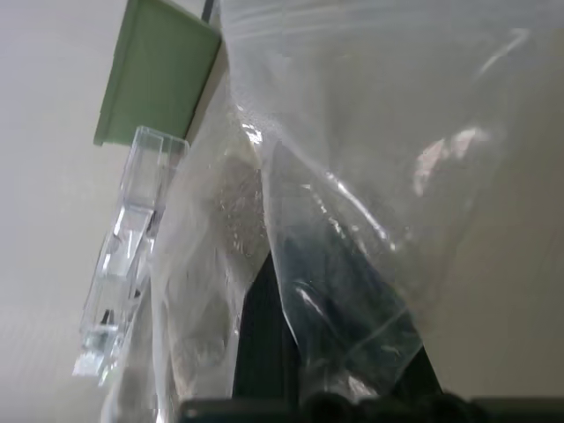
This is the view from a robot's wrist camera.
Tell me the distance from the camera to the spot at pixel (458, 295). I need it in centimetres. Format: JSON
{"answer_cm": 10.6}

Tell me the distance from the camera to the spot at pixel (530, 245). I need it in centimetres. Format: JSON
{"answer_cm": 9.2}

Tell me the distance from the camera to the spot at pixel (269, 259). I need it in centimetres. Format: JSON
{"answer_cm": 7.2}

Tell me the distance from the camera to the spot at pixel (458, 241). I need it in centimetres. Format: JSON
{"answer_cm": 11.2}

Tell me the distance from the camera to the spot at pixel (440, 218). I need it in centimetres. Format: JSON
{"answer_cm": 12.0}

Tell me the distance from the camera to the spot at pixel (500, 141). I need it in centimetres. Format: JSON
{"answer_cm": 11.0}

Need depth of the spot at pixel (502, 154) from the camera. I need it in centimetres. Format: JSON
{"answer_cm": 10.7}

